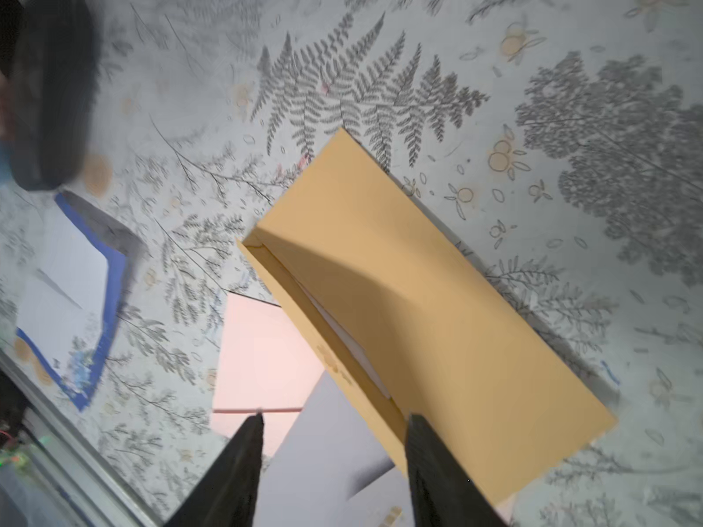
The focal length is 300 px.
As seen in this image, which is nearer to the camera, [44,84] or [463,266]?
[463,266]

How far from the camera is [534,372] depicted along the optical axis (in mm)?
168

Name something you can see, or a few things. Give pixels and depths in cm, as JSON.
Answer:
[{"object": "thin white sheet", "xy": [355, 351], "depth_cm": 19.2}]

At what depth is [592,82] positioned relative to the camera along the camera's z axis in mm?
164

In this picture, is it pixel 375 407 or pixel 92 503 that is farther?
pixel 92 503

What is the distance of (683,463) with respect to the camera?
0.538ft

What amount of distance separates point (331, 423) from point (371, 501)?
50 millimetres

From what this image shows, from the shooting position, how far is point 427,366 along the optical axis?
0.18 metres

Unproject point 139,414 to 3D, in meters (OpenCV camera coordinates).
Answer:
(-0.198, 0.131, 0.262)

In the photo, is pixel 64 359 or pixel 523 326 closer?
pixel 523 326

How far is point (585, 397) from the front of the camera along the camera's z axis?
16.2cm

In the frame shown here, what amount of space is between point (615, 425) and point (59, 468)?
0.49 metres

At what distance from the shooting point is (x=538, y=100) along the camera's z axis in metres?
0.17

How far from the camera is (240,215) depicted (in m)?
0.22

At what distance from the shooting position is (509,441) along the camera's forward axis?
17.1cm

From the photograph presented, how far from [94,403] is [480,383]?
35.1 centimetres

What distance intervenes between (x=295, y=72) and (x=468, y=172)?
0.440ft

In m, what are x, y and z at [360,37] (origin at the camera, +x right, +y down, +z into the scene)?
(0.005, -0.137, 0.192)
